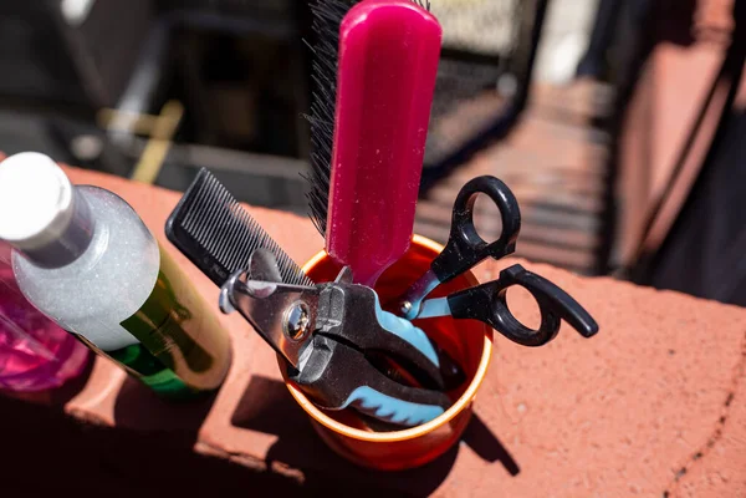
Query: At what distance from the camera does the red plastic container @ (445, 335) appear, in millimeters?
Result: About 532 mm.
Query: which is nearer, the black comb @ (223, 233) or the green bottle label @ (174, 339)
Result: The black comb.
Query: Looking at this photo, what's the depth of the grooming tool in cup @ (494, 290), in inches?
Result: About 17.5 in.
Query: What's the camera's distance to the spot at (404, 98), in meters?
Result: About 0.419 m.
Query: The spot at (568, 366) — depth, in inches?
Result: About 21.8 in.
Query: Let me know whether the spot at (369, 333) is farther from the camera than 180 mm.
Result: Yes.
